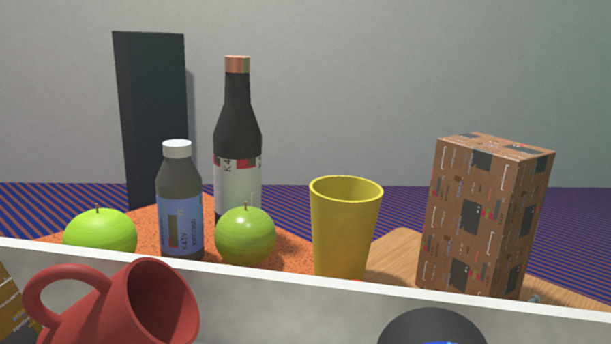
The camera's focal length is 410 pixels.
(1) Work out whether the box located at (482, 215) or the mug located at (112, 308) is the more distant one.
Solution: box
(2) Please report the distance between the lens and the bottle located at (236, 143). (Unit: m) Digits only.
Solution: 0.483
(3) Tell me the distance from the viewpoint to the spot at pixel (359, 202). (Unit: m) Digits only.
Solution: 0.399
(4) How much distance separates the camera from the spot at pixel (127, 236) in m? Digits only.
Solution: 0.442
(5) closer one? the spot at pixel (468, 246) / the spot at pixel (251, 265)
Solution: spot at pixel (468, 246)
